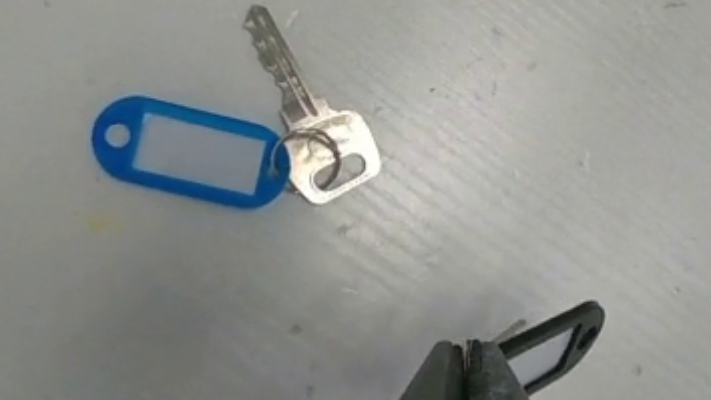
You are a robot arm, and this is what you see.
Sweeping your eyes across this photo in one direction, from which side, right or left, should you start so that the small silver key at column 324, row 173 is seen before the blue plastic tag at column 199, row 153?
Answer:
right
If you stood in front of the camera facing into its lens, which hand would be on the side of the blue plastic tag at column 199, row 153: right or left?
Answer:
right
